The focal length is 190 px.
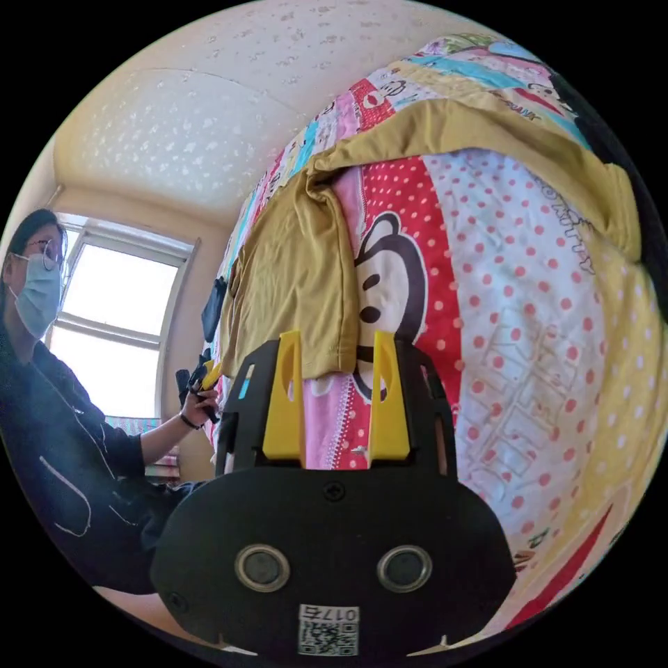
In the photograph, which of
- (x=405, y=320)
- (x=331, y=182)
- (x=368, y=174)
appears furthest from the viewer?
(x=331, y=182)

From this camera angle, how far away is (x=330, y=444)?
0.604 feet

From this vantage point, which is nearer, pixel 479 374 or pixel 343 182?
pixel 479 374

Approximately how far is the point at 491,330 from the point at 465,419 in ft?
0.194

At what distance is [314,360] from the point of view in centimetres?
22.1

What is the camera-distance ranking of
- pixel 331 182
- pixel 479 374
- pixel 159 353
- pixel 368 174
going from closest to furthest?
pixel 479 374
pixel 368 174
pixel 331 182
pixel 159 353

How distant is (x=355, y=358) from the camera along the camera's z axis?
18.7cm

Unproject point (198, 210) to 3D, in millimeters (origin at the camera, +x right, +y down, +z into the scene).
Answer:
(-1186, -1132, 1239)

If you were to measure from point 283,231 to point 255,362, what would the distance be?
380mm

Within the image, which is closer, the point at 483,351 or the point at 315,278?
the point at 483,351

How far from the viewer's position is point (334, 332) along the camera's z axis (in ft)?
0.668

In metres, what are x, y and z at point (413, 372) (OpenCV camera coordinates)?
(0.038, 0.016, 0.086)

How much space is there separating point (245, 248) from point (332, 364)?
513 mm

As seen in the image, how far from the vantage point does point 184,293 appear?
127.1cm

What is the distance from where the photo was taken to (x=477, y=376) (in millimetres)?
102

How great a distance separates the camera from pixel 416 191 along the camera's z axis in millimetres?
160

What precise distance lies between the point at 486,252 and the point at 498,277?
23mm

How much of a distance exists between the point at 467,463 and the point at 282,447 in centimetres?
11.5

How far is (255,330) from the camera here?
1.245 ft

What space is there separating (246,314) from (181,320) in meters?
1.279

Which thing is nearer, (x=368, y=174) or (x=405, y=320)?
(x=405, y=320)

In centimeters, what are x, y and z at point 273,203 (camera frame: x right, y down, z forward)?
(-17.8, -40.2, 47.9)

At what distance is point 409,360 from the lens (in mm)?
91
